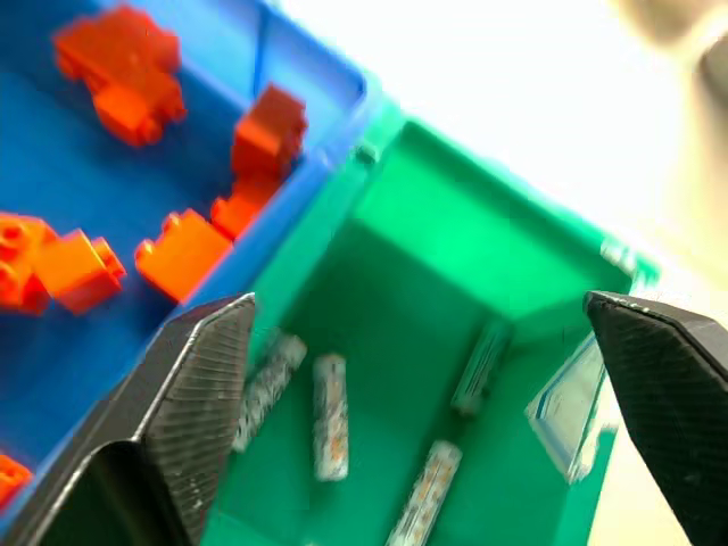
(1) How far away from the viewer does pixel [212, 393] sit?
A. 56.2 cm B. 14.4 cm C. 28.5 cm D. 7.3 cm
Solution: D.
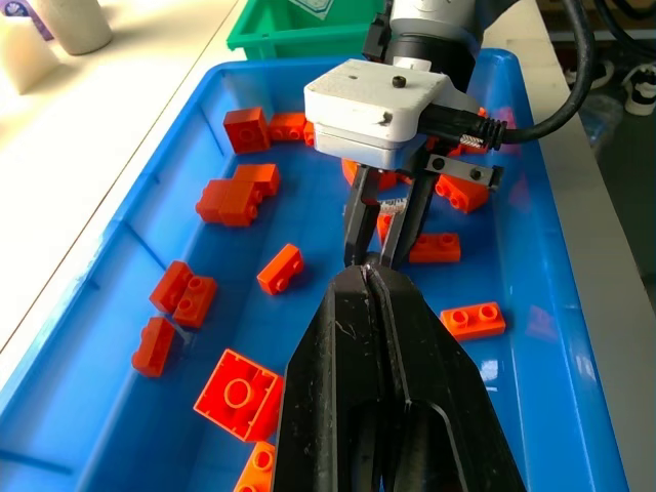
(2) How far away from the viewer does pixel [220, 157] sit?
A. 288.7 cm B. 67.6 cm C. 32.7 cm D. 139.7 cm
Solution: C.
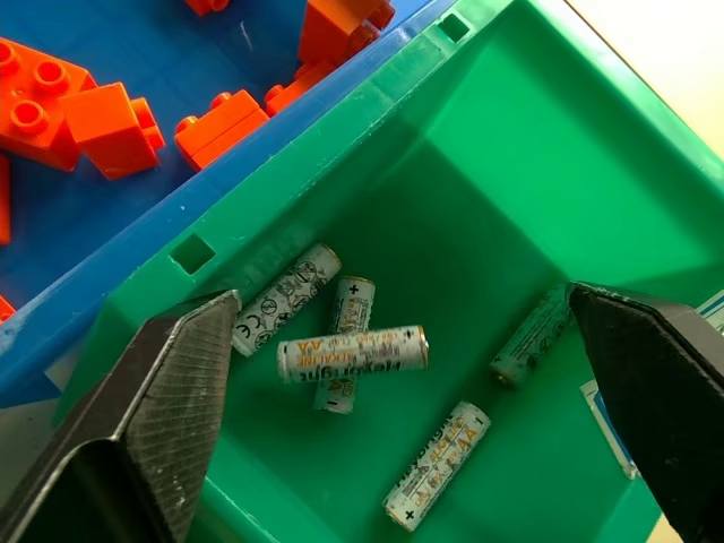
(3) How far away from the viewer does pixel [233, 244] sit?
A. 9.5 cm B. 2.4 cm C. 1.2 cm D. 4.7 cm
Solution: A.
